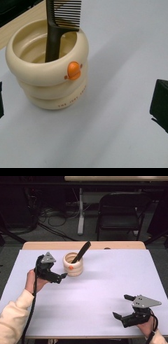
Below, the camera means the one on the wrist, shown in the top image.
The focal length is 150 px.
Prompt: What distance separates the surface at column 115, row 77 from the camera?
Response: Approximately 265 millimeters.

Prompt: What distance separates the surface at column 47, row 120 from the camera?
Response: Approximately 220 millimeters.

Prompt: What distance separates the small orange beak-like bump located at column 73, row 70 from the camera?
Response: Approximately 164 millimeters.

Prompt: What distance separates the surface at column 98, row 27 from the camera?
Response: Approximately 338 millimeters.

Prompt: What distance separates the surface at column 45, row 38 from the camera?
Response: Approximately 217 millimeters.

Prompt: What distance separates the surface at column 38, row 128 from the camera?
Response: Approximately 213 millimeters.

